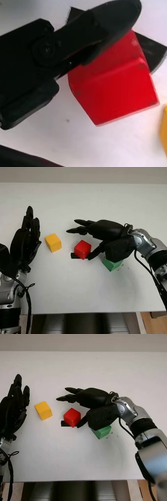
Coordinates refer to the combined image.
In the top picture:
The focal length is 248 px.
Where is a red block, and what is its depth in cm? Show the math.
Position in the image: (112, 83)
Opposite edges: (77, 100), (147, 65)
Apparent span = sqrt((147 - 77)**2 + (100 - 65)**2) = 78 px
Real span ~ 4.8 cm
Distance = focal length * real span / apparent span = 248 * 4.8 / 78 = 15.3 cm
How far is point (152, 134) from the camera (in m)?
0.28
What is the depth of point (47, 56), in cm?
8.7
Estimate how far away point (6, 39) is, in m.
0.08
